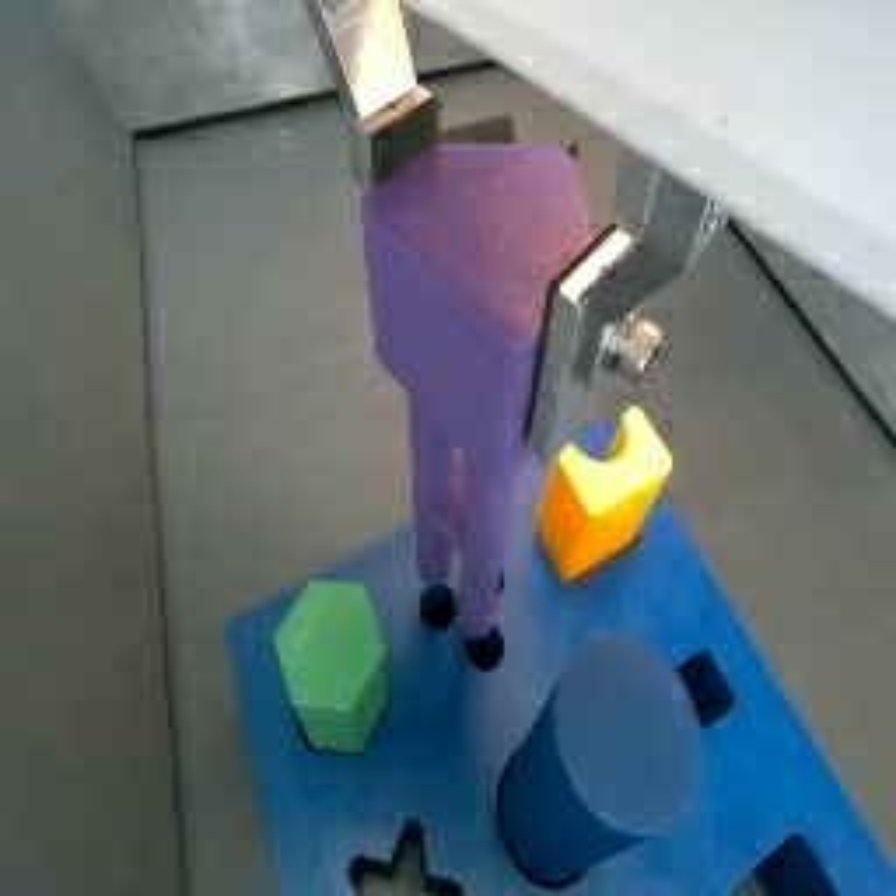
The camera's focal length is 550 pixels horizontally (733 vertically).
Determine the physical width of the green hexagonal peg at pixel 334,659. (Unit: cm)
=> My estimate is 3.6 centimetres.
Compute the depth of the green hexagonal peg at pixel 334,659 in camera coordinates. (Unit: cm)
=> It's 20.3 centimetres away.
